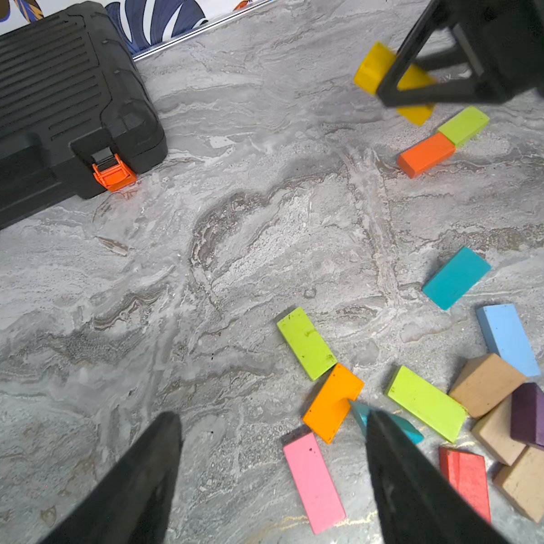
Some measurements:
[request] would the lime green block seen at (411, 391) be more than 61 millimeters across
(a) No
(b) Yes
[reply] (a) No
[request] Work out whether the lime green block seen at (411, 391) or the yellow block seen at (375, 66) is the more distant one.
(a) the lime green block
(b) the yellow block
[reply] (a) the lime green block
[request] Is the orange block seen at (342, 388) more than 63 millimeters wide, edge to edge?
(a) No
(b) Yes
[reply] (a) No
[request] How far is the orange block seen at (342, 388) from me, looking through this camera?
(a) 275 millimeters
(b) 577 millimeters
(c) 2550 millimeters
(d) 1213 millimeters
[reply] (a) 275 millimeters
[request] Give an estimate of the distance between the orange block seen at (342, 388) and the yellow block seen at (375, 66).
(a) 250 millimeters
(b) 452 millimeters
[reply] (a) 250 millimeters
